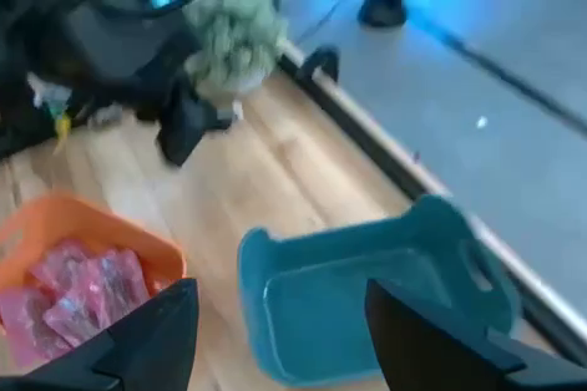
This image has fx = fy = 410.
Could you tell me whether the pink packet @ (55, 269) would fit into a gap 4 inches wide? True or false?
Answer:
True.
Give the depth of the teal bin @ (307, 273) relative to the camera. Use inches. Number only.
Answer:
16.4
